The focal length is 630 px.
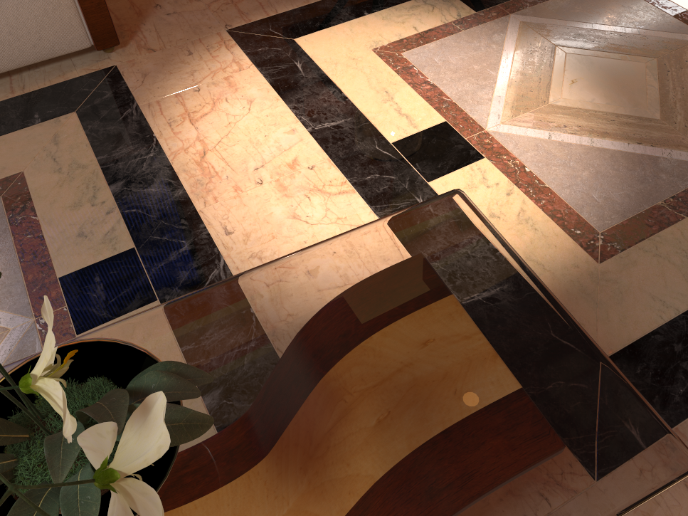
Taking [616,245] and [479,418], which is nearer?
[479,418]

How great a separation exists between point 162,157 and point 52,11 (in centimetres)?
80

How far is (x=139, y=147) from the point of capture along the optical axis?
2309 mm

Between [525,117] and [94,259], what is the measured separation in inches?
63.0

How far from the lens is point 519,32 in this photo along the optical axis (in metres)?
2.70

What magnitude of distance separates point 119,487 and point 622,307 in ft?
5.07

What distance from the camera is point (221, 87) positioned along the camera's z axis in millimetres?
2525

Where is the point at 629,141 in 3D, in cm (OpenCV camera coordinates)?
(102, -42, 224)

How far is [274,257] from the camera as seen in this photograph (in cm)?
197

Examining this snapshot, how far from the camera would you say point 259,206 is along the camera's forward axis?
210 cm

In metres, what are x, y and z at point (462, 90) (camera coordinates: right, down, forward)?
(0.47, -0.66, 2.46)

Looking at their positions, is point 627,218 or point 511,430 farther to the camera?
point 627,218

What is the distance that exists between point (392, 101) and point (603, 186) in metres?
0.84

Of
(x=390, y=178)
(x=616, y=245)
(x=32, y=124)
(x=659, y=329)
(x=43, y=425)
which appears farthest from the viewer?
(x=32, y=124)

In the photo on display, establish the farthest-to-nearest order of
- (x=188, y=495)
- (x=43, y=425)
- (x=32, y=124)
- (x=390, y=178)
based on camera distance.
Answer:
(x=32, y=124) → (x=390, y=178) → (x=188, y=495) → (x=43, y=425)

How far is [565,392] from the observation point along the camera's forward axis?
112cm

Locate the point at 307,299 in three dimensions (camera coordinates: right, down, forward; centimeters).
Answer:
(-7, 8, 126)

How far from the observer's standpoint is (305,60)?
2.62 m

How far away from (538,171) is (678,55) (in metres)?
0.97

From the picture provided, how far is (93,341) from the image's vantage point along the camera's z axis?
1.04 m

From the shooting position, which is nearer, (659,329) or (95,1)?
(659,329)

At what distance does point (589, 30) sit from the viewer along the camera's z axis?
2.70 meters

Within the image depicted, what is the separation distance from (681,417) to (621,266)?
0.48m
